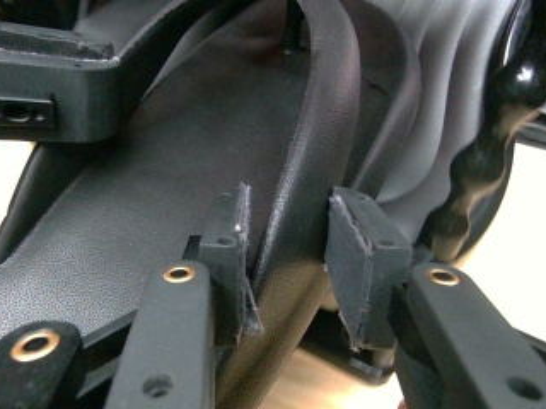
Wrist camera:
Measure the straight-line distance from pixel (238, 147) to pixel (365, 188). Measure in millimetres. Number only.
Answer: 58
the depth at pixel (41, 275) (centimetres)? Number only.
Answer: 10.9
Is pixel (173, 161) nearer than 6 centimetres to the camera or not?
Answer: No.
